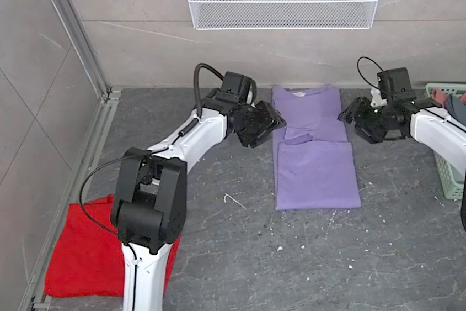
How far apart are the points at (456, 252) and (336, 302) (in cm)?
30.0
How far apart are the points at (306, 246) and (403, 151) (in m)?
0.384
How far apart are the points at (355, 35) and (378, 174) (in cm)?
39.1
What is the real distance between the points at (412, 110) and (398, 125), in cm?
4.1
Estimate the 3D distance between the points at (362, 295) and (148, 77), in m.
0.854
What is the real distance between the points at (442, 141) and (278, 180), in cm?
45.2
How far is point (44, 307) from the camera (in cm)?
84.5
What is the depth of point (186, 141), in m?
0.639
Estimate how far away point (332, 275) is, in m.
0.875
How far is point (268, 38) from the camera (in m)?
1.133
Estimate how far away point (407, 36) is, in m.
1.123
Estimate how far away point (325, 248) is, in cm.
91.4
